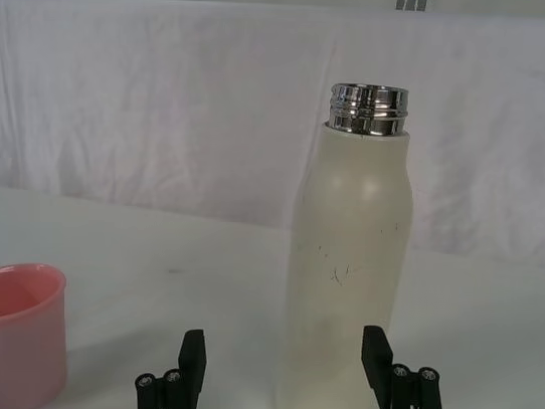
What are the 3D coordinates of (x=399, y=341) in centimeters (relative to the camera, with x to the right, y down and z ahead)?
(11.8, 12.7, 36.6)

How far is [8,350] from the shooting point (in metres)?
0.241

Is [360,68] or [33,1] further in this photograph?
[33,1]

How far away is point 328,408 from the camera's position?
241 mm

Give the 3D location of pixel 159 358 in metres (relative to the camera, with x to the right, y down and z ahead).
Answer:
(-0.093, 0.127, 0.323)

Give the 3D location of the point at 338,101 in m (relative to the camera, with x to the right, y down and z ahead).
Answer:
(0.033, -0.051, 0.200)

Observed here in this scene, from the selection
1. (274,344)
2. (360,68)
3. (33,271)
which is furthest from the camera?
(360,68)

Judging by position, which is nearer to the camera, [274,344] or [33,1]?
[274,344]

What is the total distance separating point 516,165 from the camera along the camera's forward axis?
1.831 ft

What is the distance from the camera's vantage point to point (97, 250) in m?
0.489

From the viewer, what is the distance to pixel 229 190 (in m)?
0.655

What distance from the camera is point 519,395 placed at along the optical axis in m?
0.312

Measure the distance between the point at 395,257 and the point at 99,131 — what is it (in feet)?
1.973

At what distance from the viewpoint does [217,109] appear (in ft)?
2.013

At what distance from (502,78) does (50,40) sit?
2.236ft

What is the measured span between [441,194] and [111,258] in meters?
0.468

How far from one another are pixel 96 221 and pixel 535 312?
1.861ft

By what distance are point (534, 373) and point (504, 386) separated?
41 mm

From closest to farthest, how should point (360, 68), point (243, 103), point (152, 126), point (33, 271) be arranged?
point (33, 271), point (360, 68), point (243, 103), point (152, 126)

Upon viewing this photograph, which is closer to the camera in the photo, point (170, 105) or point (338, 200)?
point (338, 200)

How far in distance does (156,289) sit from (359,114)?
307 mm

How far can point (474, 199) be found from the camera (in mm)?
582

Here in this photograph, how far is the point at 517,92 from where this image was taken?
53.0cm
